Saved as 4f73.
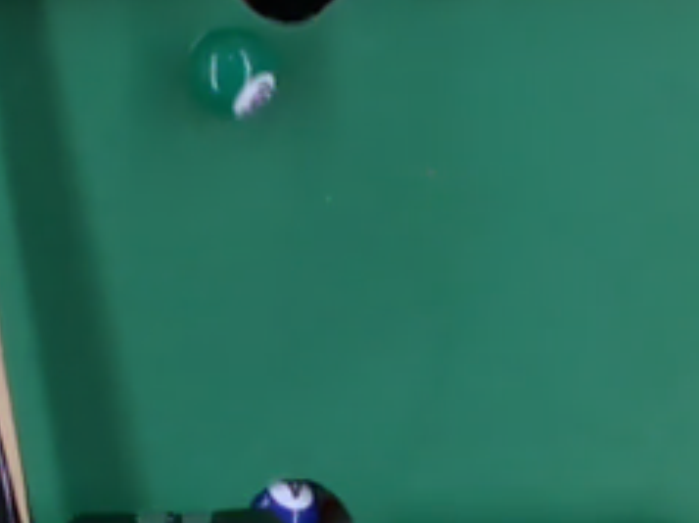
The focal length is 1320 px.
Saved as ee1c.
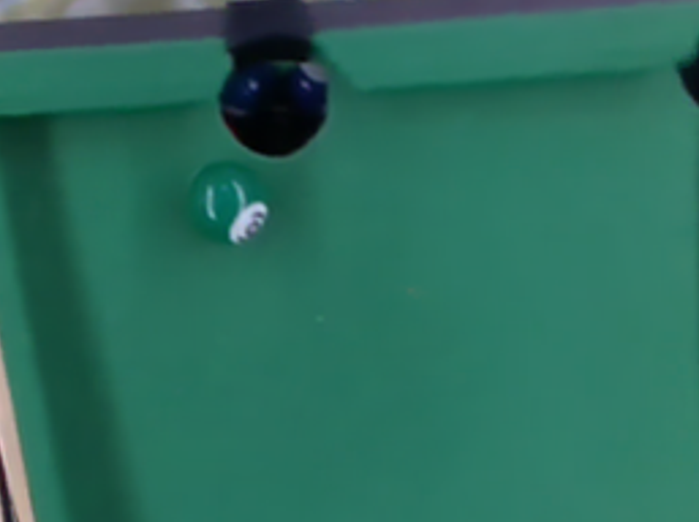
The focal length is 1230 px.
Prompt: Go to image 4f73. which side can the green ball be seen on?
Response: left

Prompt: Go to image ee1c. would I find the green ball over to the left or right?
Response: left

